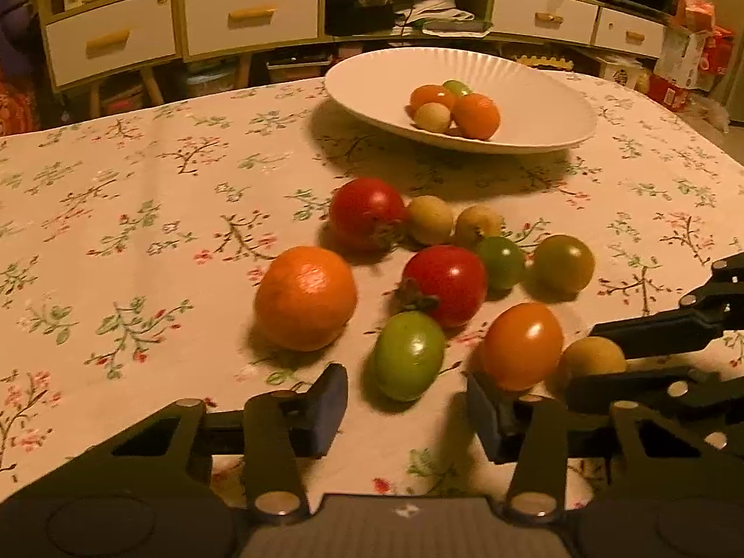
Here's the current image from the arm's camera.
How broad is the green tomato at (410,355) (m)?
Somewhere near 0.03 m.
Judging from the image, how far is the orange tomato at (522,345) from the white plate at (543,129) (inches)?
Roughly 9 in.
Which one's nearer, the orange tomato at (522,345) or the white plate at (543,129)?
Going with the orange tomato.
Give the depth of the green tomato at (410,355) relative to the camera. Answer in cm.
About 16 cm from the camera.
